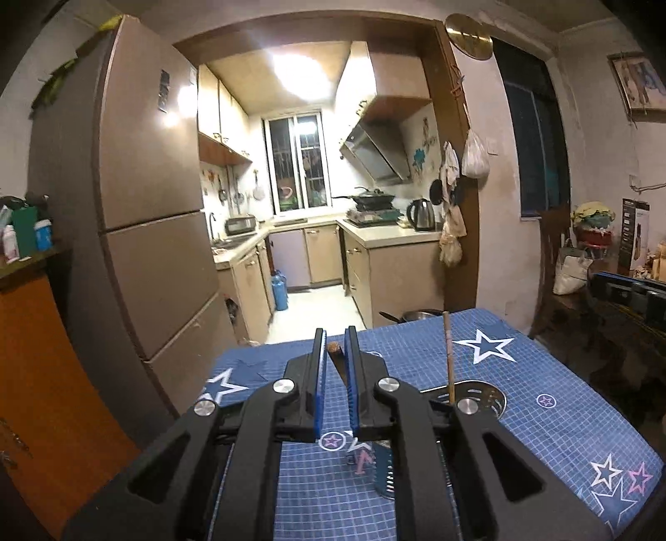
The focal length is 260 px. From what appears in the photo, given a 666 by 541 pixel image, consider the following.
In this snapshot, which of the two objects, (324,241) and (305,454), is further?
(324,241)

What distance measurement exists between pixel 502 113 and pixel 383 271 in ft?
4.111

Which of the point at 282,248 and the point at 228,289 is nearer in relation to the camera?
the point at 228,289

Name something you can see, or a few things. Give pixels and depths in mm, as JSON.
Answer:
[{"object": "brown handle", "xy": [333, 349], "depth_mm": 125}, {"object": "slotted spoon", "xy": [478, 394], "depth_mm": 242}]

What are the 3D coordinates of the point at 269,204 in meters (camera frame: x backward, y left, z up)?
(-3.165, 0.848, 0.915)

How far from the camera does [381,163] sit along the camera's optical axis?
2.133 m

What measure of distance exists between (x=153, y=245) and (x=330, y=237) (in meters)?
2.332

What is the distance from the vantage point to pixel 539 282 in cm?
137.8

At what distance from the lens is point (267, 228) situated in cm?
285.4

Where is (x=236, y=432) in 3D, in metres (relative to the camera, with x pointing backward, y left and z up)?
(-0.062, 0.029, -0.047)

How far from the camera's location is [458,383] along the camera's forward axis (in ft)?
0.847

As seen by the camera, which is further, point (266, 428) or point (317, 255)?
point (317, 255)

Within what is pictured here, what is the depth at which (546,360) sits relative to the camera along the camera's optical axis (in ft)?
1.294

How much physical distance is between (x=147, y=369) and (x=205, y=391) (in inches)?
9.06

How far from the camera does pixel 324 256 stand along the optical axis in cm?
292.7

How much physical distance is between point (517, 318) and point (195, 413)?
1.929m

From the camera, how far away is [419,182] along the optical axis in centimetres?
179.7

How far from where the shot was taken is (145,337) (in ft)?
1.738
